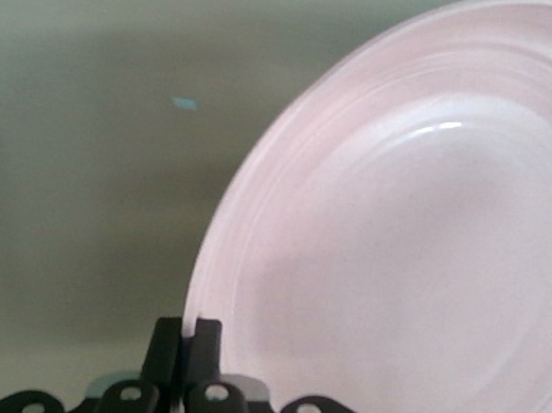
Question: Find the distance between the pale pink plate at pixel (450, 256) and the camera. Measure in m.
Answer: 0.21 m.

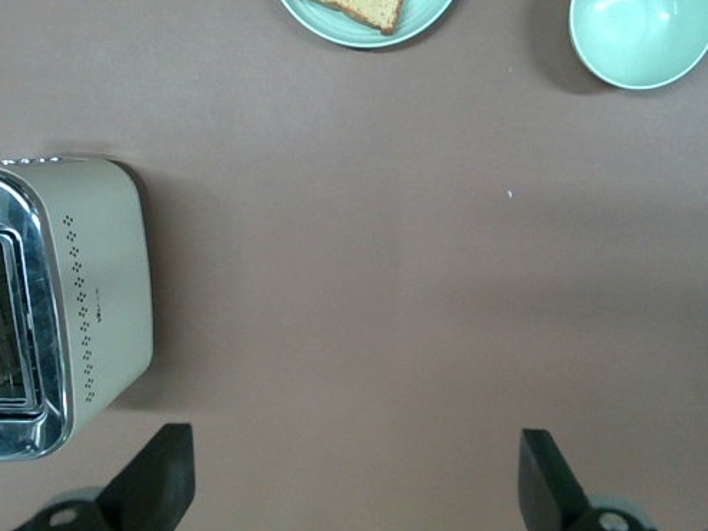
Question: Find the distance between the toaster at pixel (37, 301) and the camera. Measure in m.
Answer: 0.46 m.

